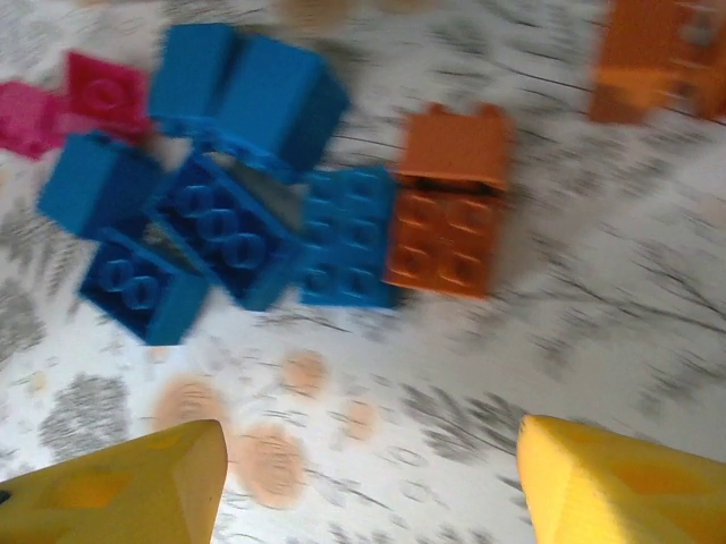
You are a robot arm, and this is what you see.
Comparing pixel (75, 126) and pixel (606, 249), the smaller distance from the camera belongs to pixel (606, 249).
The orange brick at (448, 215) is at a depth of 136 millimeters.
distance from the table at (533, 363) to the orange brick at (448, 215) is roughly 55 millimeters
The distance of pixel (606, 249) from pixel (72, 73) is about 223 millimeters.
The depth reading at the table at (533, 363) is 143 millimeters.
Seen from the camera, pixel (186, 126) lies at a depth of 173 millimeters.
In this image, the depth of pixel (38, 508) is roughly 60 millimeters.
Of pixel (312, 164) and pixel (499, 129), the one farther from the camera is pixel (312, 164).
